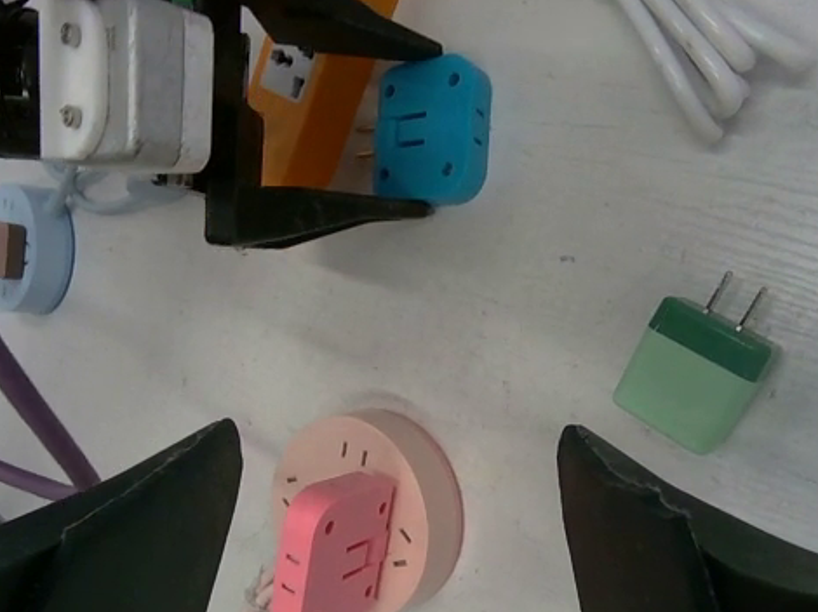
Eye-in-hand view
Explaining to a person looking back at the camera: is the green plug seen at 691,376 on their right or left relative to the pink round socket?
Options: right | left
left
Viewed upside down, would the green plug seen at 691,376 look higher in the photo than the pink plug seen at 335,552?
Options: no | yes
no
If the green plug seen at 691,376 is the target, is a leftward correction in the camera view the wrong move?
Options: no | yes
yes
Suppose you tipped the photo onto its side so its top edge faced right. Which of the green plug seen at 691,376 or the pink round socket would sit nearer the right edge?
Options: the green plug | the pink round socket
the green plug
